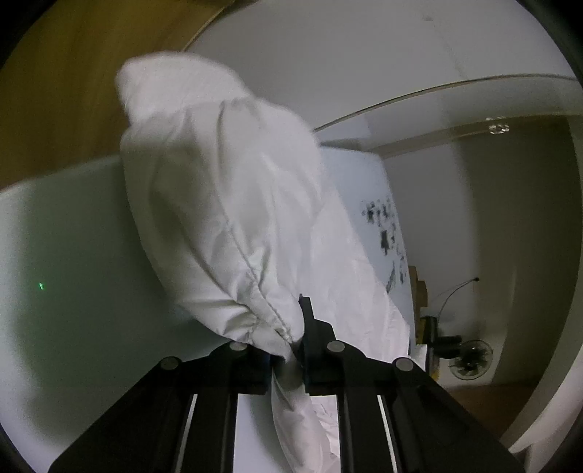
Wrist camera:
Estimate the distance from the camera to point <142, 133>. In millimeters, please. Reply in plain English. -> Point <142, 133> has a depth from the camera of 81 millimeters.
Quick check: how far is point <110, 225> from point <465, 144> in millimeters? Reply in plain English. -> The actual distance between point <110, 225> and point <465, 144> is close to 1729 millimeters.
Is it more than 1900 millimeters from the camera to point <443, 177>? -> No
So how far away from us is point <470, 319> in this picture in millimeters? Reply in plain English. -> The range from the camera to point <470, 319> is 1392 millimeters.
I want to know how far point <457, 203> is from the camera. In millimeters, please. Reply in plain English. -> The camera's distance to point <457, 203> comes out to 1239 millimeters.
